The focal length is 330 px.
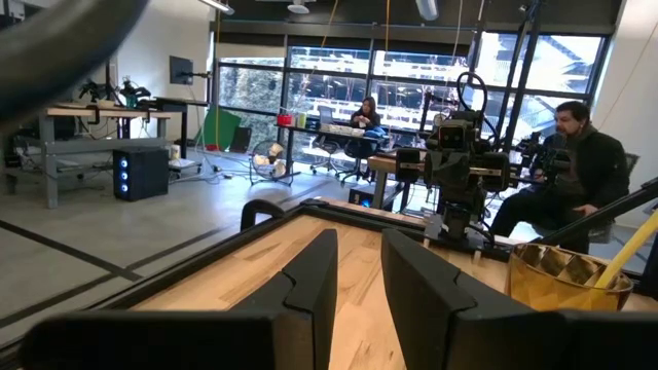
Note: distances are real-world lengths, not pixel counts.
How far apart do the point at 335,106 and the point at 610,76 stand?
3.273 meters

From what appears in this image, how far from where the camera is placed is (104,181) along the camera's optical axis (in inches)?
154.41

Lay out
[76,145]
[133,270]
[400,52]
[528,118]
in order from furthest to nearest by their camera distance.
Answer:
[400,52] → [528,118] → [76,145] → [133,270]

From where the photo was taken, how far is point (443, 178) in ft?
1.880

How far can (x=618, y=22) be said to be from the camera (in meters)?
3.543

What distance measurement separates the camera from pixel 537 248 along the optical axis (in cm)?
33.8

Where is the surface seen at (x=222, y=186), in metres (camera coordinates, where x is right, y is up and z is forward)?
(-1.416, 0.026, 4.330)

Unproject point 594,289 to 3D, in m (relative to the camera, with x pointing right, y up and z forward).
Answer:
(0.208, -0.080, 0.260)

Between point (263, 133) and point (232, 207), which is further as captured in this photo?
point (263, 133)

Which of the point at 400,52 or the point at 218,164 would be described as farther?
the point at 218,164

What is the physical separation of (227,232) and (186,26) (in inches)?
137.60

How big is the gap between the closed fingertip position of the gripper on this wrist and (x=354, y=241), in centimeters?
63.5

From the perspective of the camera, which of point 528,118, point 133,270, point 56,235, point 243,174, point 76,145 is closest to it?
point 133,270

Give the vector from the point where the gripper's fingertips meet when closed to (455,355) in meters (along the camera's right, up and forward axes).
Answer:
(0.012, -0.010, -0.052)

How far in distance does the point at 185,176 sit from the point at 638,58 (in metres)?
5.401

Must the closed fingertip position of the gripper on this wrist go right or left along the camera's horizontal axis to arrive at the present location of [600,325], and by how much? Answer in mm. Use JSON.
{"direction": "right", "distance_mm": 19}

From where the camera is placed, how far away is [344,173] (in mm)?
4955

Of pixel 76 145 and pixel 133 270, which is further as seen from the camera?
pixel 76 145

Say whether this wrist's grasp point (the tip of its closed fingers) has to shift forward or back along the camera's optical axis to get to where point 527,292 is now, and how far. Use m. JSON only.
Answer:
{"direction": "forward", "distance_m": 0.177}

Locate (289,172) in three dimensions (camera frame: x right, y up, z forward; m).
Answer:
(-0.629, 0.246, 4.997)

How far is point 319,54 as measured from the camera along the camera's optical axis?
4942 mm

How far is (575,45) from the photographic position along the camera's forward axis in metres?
3.840

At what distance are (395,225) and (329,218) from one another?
16.6 cm

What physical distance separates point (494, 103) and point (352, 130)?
1.809 meters

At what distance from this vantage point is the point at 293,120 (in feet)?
15.601

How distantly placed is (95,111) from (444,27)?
4.086 m

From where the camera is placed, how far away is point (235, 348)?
0.118 ft
